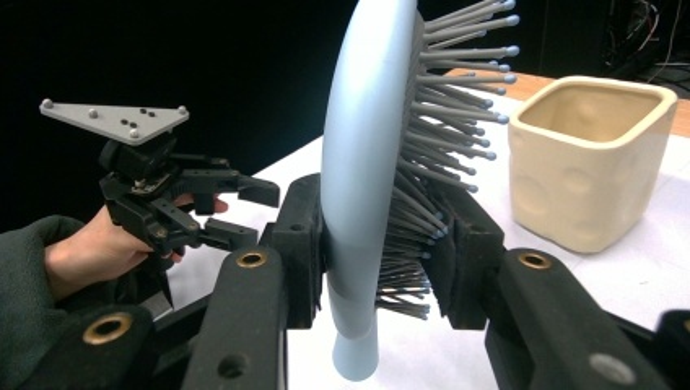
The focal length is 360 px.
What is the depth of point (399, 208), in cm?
9.2
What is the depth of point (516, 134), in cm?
25.4
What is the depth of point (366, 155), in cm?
6.9
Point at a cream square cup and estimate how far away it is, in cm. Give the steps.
Location: (589, 127)
Opposite edges: (557, 243), (603, 78)
Size in the image = sqrt((603 - 557)**2 + (243 - 78)**2) = 171 px
Real size ~ 12.8 cm
Distance = focal length * real size / size in the image = 360 * 12.8 / 171 = 26.9 cm
